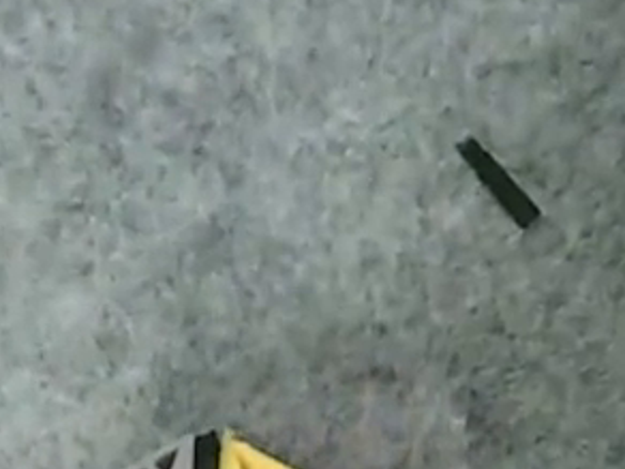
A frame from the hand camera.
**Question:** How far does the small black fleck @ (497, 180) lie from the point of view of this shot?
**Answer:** Relative to the camera, the small black fleck @ (497, 180) sits at a depth of 11.8 cm.

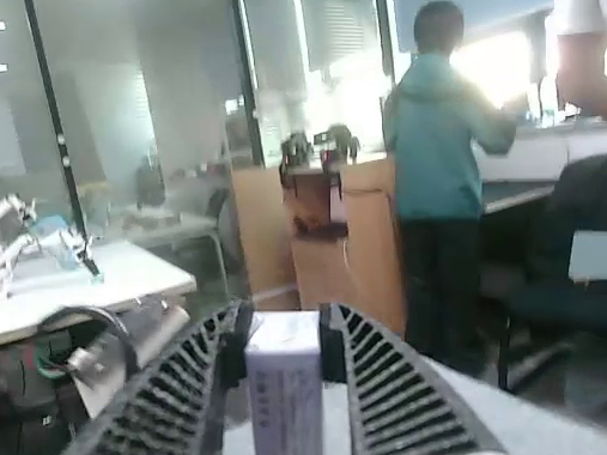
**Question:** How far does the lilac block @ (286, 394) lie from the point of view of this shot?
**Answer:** Relative to the camera, the lilac block @ (286, 394) sits at a depth of 12.2 cm.

